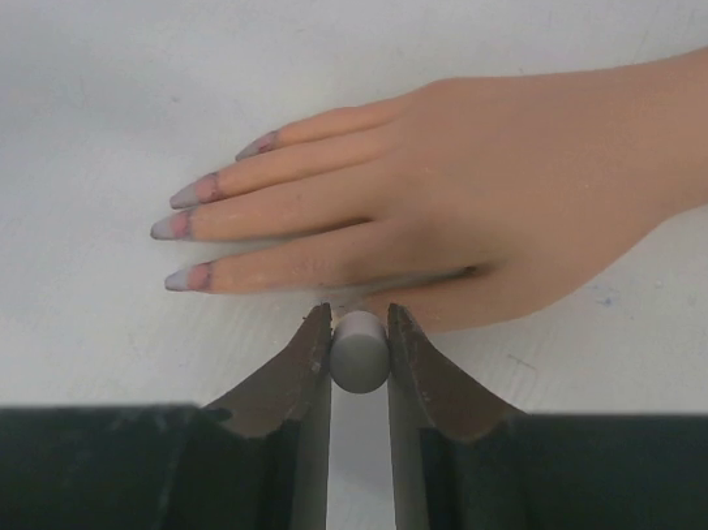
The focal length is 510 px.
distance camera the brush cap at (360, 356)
~12.4 cm
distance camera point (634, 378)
~16.8 cm
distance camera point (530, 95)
~16.2 cm
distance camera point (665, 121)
~14.7 cm
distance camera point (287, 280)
~16.9 cm
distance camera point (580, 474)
~3.2 cm
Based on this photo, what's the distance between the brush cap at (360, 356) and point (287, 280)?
~5.4 cm
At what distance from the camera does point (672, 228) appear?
~17.5 cm
